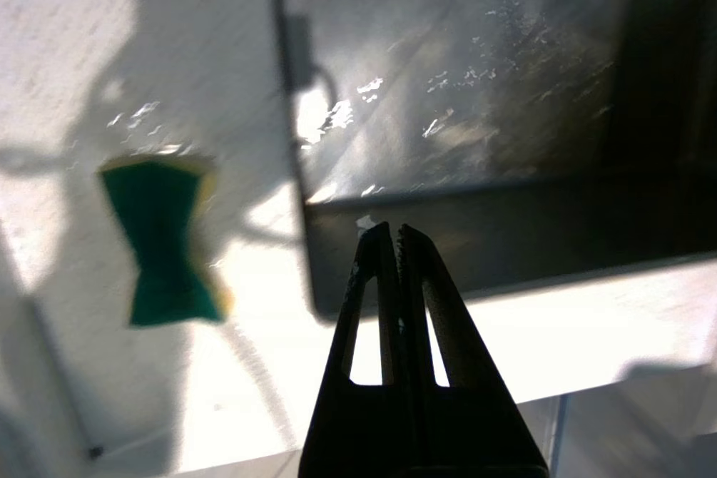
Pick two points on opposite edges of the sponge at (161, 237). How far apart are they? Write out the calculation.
Real span ≈ 10.1 cm
Edge pixels: (153, 155), (171, 323)
Apparent span = √((171 − 153)² + (323 − 155)²) = 169 px
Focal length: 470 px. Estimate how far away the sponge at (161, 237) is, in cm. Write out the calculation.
Depth = focal length × real span ÷ apparent span = 470 × 10.1 ÷ 169 = 28.1 cm
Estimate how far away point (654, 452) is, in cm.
70.5
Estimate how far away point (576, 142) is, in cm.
52.9
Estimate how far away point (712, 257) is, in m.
0.363
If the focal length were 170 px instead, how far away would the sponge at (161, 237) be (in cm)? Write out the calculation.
Depth = focal length × real span ÷ apparent span = 170 × 10.1 ÷ 169 = 10.2 cm
